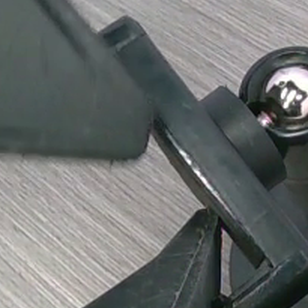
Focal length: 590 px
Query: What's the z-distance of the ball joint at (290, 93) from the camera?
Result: Around 135 millimetres.
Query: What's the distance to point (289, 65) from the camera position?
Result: Around 137 millimetres.
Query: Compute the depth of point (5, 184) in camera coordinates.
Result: Around 366 millimetres.
